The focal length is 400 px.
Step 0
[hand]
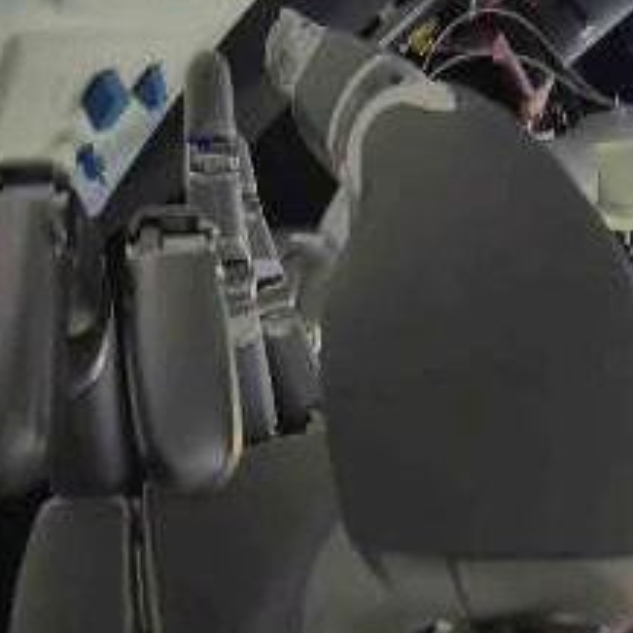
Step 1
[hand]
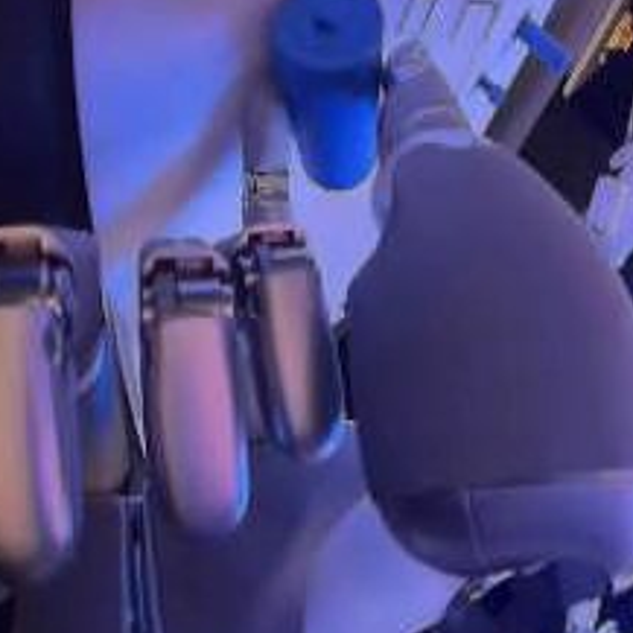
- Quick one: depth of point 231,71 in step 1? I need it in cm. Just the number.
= 10.8
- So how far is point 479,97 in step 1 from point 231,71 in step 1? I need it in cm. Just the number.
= 23.7
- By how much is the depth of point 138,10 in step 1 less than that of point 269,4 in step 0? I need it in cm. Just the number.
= 18.5
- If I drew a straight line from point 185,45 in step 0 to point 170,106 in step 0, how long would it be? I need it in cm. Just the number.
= 8.6
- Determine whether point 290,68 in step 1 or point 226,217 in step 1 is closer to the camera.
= point 290,68 in step 1
